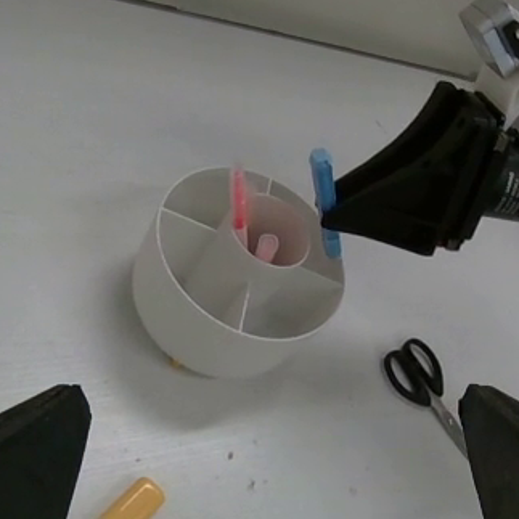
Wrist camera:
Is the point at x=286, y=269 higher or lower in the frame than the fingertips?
In the frame, the point at x=286, y=269 appears higher than the fingertips.
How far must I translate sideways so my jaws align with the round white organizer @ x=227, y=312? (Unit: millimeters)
Probably 44 millimeters left.
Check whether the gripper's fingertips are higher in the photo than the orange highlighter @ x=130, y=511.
Yes.
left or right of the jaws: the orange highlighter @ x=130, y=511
left
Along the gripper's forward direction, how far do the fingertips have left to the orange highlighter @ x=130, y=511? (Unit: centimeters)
8.3 centimeters more.
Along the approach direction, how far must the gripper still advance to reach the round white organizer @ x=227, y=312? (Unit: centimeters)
Roughly 20.9 centimeters.
